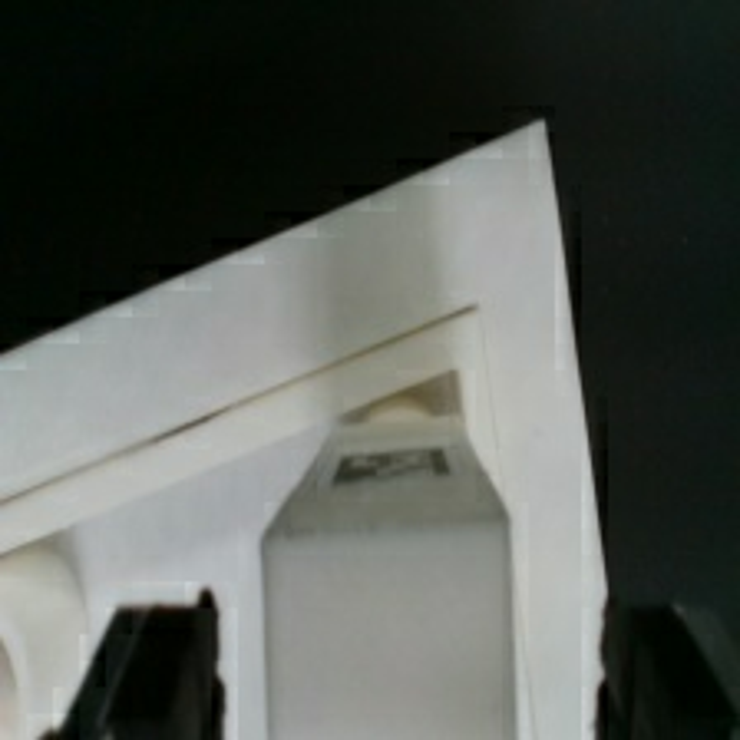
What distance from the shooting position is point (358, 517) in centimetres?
6.9

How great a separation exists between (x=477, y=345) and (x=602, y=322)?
0.154ft

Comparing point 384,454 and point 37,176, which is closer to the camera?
point 384,454

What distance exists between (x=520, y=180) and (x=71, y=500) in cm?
12.0

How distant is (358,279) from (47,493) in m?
0.085

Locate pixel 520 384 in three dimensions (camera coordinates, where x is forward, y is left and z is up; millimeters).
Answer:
(123, -34, -3)

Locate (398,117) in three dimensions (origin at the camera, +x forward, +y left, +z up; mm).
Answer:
(150, -7, 40)

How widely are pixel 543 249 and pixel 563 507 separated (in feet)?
0.113

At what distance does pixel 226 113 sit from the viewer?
0.502 ft

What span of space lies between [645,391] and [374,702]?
114 mm

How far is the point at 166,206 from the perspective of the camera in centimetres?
15.5

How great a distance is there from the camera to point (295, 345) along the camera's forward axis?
0.416ft

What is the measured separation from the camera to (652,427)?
148 mm

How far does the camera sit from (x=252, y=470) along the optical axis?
6.07 inches

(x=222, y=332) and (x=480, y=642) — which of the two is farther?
(x=222, y=332)

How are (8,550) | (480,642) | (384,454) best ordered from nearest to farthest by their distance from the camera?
(480,642) < (384,454) < (8,550)

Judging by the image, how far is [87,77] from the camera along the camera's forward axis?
15.5 cm

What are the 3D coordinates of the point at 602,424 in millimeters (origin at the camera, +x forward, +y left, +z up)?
(148, -65, -10)

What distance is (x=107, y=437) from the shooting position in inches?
5.16

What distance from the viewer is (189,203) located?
15.4 centimetres

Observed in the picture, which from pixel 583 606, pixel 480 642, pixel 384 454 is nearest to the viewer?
pixel 480 642

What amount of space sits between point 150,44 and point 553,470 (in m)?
0.130
